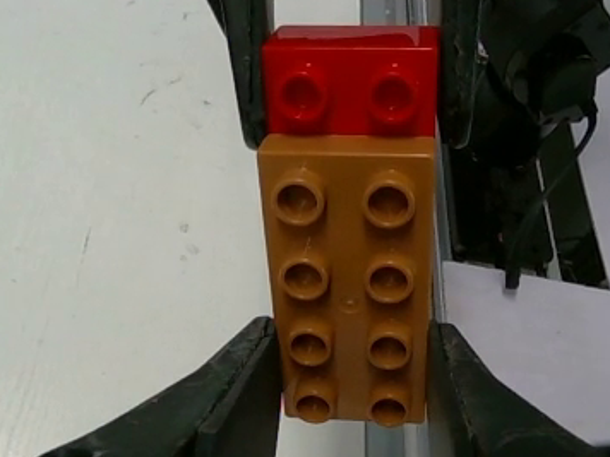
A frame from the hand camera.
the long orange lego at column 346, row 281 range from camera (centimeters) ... 13
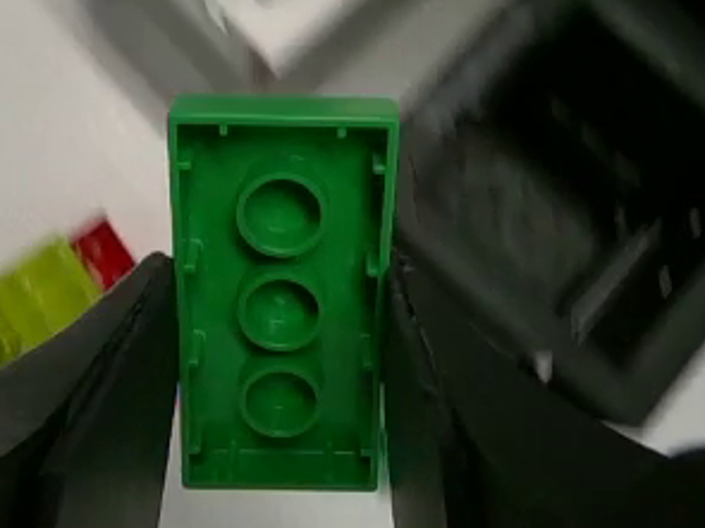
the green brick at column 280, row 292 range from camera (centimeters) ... 14
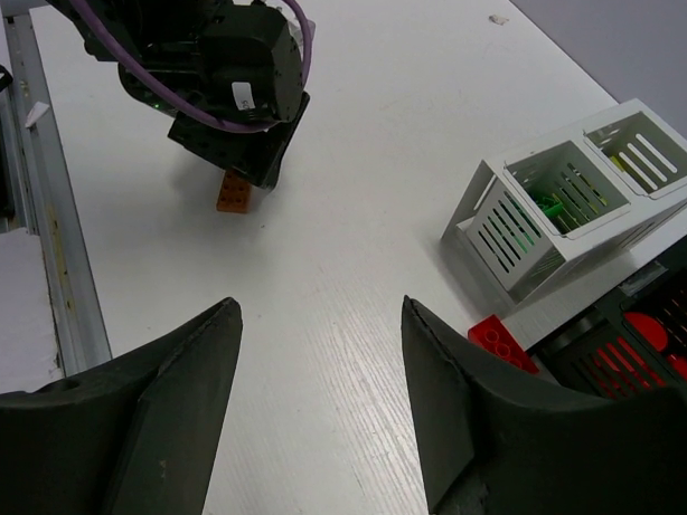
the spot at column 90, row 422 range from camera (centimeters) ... 6
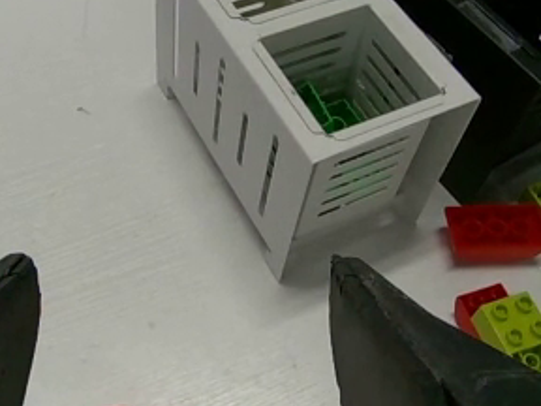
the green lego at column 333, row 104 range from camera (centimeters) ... 50
